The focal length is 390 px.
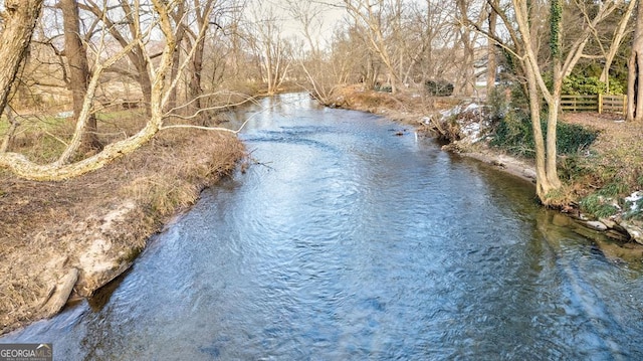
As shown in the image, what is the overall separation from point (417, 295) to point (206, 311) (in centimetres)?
360

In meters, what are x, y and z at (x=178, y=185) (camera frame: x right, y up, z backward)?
(-4.24, -0.15, -11.70)

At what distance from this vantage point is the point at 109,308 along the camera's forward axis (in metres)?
6.70

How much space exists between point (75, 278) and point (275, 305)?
3630 millimetres

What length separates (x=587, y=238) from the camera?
8680 mm

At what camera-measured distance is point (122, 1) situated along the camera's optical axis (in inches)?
476

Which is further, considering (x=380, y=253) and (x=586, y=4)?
(x=586, y=4)

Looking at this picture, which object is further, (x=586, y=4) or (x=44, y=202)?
(x=586, y=4)

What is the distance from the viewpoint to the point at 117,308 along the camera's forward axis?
6699 mm

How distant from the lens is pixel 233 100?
3238 cm

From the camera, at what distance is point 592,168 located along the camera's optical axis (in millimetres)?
10172

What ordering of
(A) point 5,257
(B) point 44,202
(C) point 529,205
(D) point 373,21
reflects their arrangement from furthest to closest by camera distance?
(D) point 373,21 > (C) point 529,205 > (B) point 44,202 > (A) point 5,257

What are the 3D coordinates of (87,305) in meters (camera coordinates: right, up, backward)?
(-4.01, -2.14, -6.77)

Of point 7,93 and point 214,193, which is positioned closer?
point 7,93

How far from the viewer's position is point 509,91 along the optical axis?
17.6m

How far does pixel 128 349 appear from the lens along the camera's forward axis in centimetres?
570

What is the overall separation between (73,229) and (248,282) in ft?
12.4

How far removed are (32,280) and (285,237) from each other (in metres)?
4.86

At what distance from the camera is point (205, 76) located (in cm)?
2612

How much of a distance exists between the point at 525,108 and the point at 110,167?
15167 millimetres

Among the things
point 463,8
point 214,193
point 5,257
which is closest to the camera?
point 5,257

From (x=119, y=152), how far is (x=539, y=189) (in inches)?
400

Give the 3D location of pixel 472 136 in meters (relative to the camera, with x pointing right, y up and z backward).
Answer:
(6.91, 2.02, -18.02)
